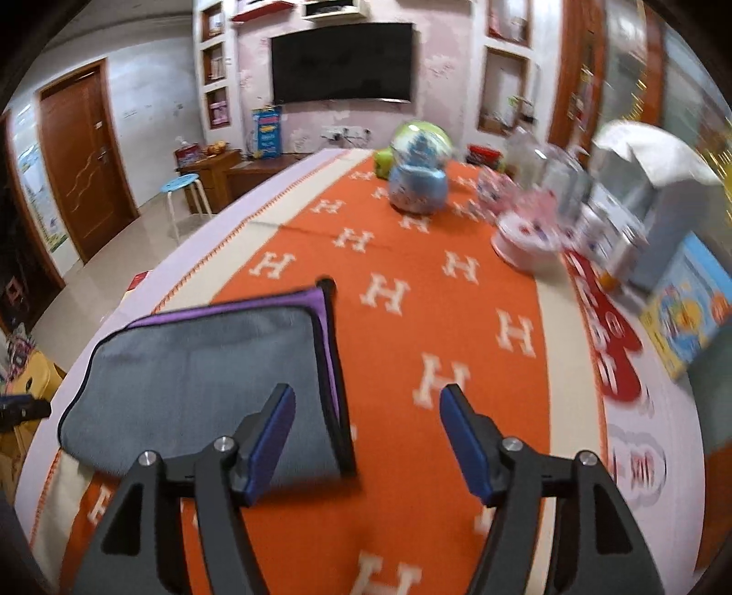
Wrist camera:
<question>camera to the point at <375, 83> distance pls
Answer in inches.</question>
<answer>56.1</answer>
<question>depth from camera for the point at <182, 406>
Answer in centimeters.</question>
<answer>19.2</answer>
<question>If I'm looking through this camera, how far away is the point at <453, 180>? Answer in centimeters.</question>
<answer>57.0</answer>
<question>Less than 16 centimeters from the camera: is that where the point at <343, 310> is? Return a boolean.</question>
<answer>false</answer>
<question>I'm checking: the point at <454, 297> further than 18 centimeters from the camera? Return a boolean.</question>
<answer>true</answer>
